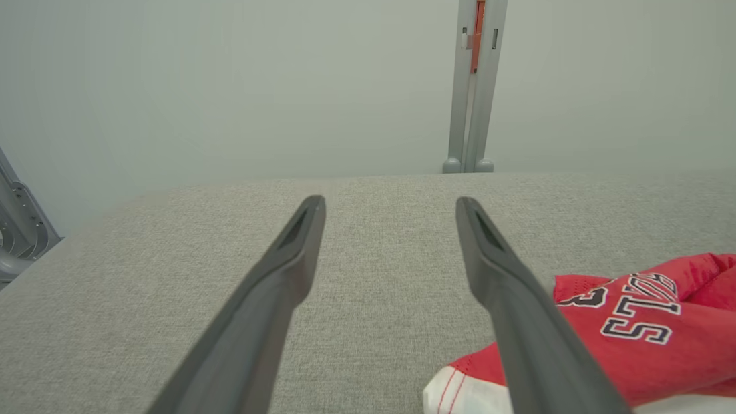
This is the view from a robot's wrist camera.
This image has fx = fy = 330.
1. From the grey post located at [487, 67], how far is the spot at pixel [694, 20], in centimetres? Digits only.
38
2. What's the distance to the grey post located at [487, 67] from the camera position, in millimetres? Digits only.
595
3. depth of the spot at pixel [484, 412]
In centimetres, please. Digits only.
15
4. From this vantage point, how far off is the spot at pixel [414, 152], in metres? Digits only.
0.71
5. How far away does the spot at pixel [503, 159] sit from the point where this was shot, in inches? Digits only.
28
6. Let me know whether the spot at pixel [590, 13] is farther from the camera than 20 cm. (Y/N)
Y
